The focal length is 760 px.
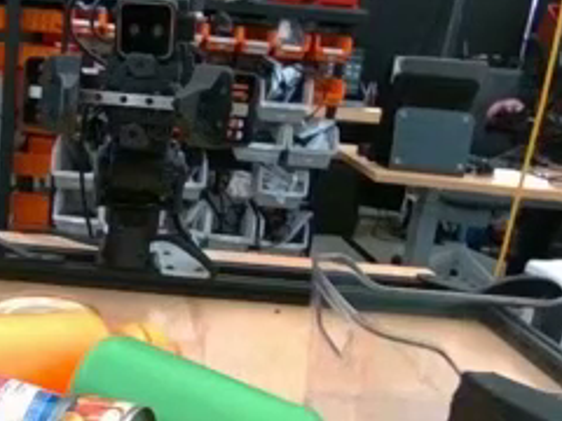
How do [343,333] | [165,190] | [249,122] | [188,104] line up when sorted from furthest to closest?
1. [249,122]
2. [165,190]
3. [188,104]
4. [343,333]

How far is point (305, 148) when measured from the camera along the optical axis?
2.395m

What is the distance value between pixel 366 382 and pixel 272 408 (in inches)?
3.44

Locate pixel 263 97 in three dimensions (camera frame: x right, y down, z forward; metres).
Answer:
(-0.064, -0.337, 2.352)

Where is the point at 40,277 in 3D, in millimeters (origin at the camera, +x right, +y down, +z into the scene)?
(-234, 64, 715)

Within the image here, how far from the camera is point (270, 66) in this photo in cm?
232.9

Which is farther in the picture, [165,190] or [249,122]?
[249,122]

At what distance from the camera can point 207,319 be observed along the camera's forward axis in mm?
700

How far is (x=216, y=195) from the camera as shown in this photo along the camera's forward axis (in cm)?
248.6

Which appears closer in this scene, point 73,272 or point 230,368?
point 230,368

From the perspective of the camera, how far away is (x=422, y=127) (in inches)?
96.24

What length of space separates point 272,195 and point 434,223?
67.3 centimetres

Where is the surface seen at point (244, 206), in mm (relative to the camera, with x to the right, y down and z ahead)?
(-124, -10, 2477)

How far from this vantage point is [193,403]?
1.257 ft

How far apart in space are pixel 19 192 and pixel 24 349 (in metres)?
2.464

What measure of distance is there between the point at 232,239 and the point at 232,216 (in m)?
0.086

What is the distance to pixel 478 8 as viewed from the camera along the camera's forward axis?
5.169 metres

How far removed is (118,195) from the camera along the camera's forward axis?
72.8 cm

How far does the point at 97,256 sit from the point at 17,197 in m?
2.115

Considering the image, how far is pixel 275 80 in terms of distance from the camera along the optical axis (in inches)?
92.35

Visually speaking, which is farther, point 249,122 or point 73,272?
point 249,122

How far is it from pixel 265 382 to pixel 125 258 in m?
0.223

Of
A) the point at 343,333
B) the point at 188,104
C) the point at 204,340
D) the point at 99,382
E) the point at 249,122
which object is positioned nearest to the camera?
the point at 99,382
